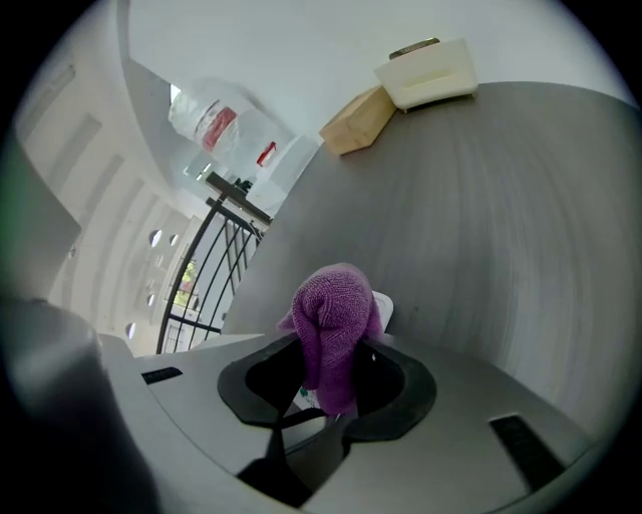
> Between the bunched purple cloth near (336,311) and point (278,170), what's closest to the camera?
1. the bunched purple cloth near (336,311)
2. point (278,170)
1. the bunched purple cloth near (336,311)
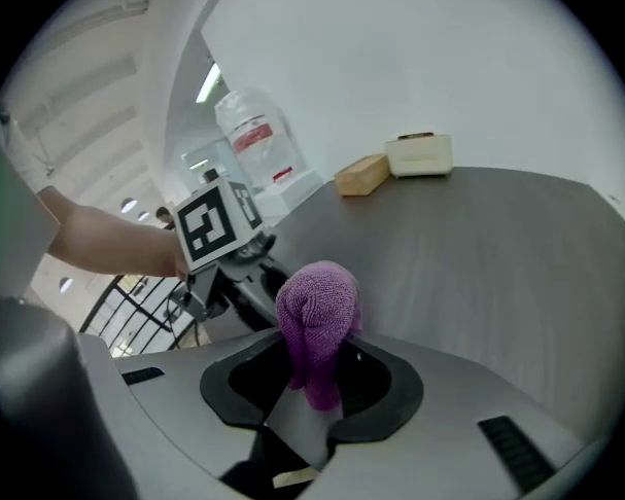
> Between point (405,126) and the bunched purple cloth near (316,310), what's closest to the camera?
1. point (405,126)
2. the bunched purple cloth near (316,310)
2. the bunched purple cloth near (316,310)
